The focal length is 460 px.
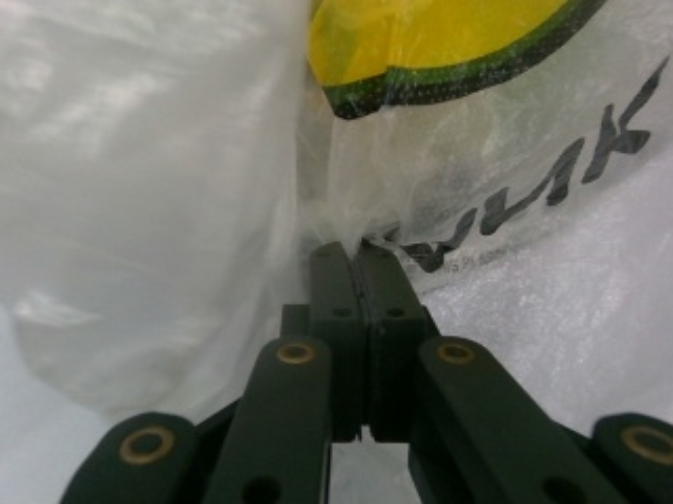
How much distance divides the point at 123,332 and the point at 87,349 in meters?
0.01

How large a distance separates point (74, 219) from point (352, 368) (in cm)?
10.4

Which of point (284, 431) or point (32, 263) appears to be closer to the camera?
point (284, 431)

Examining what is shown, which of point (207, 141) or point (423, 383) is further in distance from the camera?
point (207, 141)

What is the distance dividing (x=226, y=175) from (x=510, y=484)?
115 millimetres

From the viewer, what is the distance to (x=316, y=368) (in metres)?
0.07

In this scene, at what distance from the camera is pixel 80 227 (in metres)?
0.14

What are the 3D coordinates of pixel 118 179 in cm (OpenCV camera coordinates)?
(-6.8, -2.3, 13.7)

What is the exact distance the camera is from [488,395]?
0.07 metres

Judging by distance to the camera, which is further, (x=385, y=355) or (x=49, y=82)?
(x=49, y=82)

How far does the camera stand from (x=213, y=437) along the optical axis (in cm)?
6.4

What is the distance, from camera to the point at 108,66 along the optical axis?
142 millimetres

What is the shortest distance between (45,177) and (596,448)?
0.495 ft

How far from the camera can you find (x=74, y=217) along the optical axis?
0.14 m

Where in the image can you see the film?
(354, 238)

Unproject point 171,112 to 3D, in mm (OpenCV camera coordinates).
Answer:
(-53, -45, 143)

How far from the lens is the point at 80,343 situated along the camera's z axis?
0.13m

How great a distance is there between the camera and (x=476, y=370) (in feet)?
0.23
